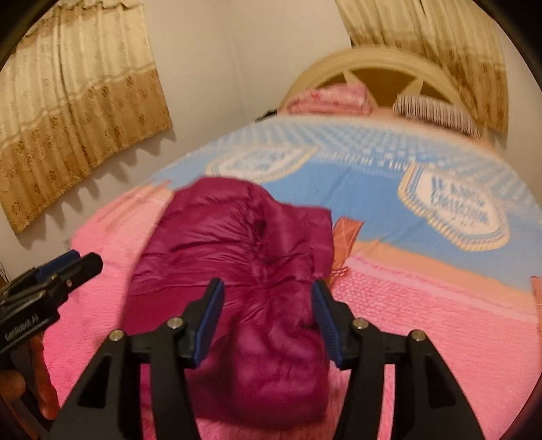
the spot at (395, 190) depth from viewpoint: 0.384 m.
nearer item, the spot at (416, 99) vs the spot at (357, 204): The spot at (357, 204).
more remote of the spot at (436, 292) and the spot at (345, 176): The spot at (345, 176).
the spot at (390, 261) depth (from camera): 0.255 m.
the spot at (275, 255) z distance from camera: 0.194 m.
